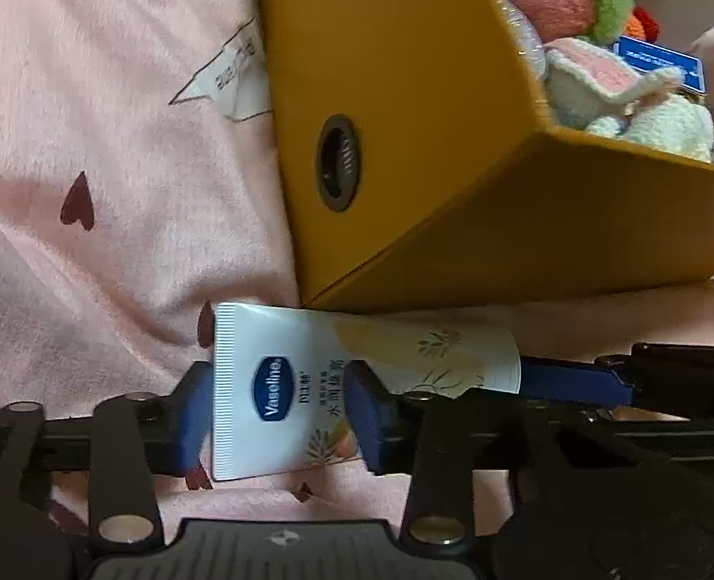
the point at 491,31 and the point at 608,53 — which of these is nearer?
the point at 491,31

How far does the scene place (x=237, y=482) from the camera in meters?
0.158

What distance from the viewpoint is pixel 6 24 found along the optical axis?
11.7cm

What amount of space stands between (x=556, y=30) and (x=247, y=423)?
0.234 metres

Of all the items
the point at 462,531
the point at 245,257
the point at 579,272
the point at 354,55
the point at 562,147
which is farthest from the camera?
the point at 579,272

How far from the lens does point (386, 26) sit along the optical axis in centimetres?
11.9

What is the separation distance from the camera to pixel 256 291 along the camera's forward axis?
161 mm

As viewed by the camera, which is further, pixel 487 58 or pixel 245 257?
pixel 245 257

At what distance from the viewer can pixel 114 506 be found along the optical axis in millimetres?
63

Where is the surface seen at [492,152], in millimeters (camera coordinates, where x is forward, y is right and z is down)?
(92, 25, -24)

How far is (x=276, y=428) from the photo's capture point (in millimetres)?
160

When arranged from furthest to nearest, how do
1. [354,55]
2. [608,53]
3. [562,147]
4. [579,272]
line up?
[608,53]
[579,272]
[354,55]
[562,147]

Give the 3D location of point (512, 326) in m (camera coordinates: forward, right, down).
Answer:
(0.214, 0.065, 0.016)

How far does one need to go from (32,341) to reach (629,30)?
36.3 centimetres

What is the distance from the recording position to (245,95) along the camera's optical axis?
0.590 feet

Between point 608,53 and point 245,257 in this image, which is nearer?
point 245,257

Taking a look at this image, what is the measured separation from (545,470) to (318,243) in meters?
0.105

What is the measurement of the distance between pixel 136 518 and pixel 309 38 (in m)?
0.152

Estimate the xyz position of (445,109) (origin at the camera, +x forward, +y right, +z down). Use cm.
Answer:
(10.3, 1.9, -3.6)

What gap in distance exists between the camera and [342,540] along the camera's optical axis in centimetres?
6.2

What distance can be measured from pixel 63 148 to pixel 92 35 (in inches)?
1.72

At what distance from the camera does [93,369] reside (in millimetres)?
118

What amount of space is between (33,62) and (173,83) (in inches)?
1.79
